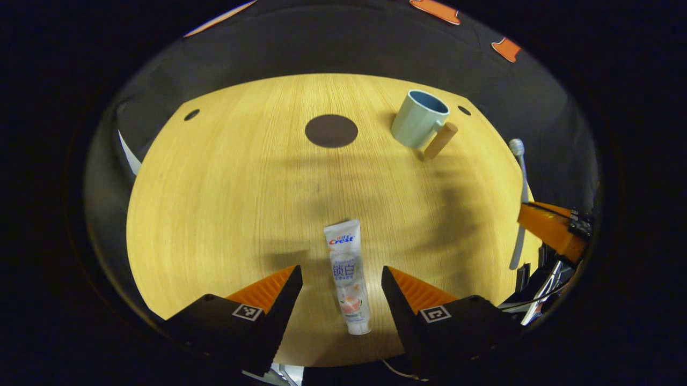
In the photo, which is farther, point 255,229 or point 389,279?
point 255,229

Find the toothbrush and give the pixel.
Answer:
[525,187]

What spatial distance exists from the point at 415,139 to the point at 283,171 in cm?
22.8

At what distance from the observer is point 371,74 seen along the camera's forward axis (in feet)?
1.31

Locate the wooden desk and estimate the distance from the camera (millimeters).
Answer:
(225, 187), 219 millimeters

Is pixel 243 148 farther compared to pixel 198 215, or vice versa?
pixel 243 148

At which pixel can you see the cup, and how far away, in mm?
(418, 119), 230 mm

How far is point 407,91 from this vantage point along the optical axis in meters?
0.39

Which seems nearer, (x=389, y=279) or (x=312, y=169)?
(x=389, y=279)

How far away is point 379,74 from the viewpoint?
0.40 metres

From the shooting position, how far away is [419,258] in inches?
8.19

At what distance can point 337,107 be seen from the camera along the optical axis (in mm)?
317

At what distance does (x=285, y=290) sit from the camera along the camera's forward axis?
10.2 cm

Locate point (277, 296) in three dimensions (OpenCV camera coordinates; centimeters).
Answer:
(-4.5, 7.7, 9.0)

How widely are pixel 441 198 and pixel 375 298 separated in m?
0.20

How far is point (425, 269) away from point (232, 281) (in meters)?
0.26

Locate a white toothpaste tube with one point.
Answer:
(346, 273)

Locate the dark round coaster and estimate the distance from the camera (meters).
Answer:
(331, 131), 0.284 meters

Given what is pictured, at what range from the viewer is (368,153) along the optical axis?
27.2 centimetres

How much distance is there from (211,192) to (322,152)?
19.5cm

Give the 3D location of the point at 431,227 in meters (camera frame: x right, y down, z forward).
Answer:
(0.132, 0.053, 0.229)

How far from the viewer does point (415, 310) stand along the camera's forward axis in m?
0.07
